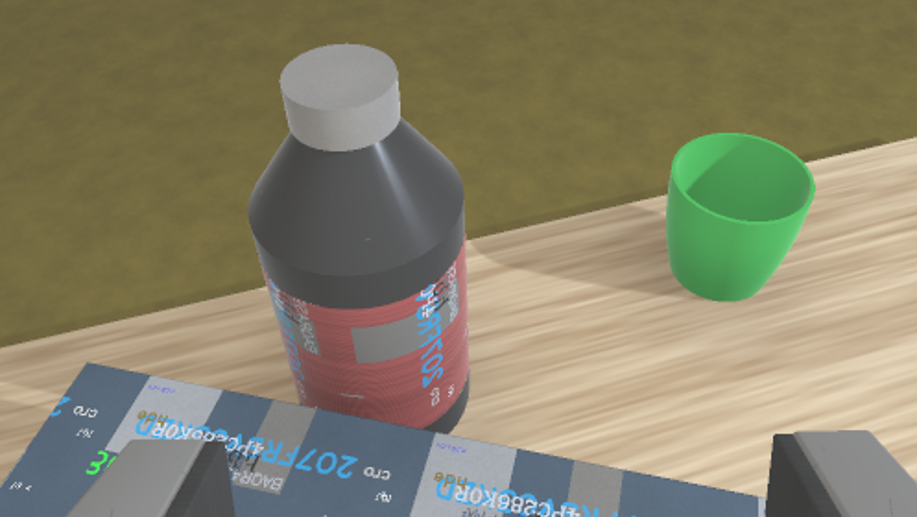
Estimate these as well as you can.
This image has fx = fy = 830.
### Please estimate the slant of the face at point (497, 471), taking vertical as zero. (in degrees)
90

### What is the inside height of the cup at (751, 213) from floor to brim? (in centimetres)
4.7

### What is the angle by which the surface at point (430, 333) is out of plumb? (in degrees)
0

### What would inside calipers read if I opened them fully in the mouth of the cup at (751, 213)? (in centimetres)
5.1

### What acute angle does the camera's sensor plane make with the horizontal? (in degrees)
43

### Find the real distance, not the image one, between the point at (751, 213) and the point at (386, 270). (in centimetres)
19.4

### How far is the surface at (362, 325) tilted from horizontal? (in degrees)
90

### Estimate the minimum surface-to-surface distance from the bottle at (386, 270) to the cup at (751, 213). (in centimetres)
9.1

